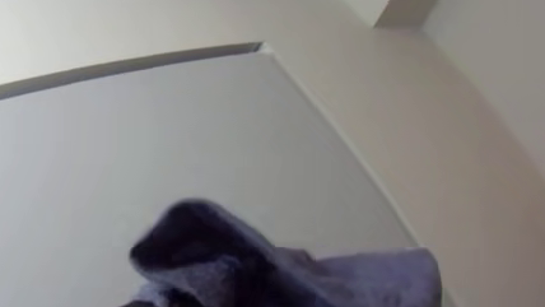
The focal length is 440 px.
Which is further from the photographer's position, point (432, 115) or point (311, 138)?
point (432, 115)

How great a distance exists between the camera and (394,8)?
1.578m

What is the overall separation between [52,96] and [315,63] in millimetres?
737

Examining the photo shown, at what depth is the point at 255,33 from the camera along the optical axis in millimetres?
1214

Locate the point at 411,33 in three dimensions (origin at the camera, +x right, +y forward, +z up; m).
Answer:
(0.617, 1.784, 0.510)

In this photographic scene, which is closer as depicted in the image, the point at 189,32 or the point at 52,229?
the point at 52,229

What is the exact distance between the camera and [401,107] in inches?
51.84

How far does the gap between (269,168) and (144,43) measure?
1.387 feet

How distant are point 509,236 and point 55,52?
4.347ft

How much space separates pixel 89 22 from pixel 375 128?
781 millimetres

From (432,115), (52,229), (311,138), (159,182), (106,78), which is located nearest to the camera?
(52,229)

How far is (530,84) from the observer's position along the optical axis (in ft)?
5.069

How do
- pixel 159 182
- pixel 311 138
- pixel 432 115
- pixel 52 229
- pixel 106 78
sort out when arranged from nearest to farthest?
pixel 52 229 → pixel 159 182 → pixel 106 78 → pixel 311 138 → pixel 432 115

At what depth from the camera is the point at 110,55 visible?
91.9 centimetres

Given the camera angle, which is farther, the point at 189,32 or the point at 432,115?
the point at 432,115

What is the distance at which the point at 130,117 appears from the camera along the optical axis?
33.14 inches

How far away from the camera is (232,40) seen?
1146 millimetres

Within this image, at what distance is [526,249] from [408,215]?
535 mm

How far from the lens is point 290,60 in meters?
1.203

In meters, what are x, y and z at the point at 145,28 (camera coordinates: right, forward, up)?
(-0.303, 1.035, 0.316)

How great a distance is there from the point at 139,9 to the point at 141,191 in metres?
0.577

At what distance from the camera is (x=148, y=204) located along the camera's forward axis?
2.395 feet

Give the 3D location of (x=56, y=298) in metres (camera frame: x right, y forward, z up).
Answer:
(-0.309, 0.560, -0.213)
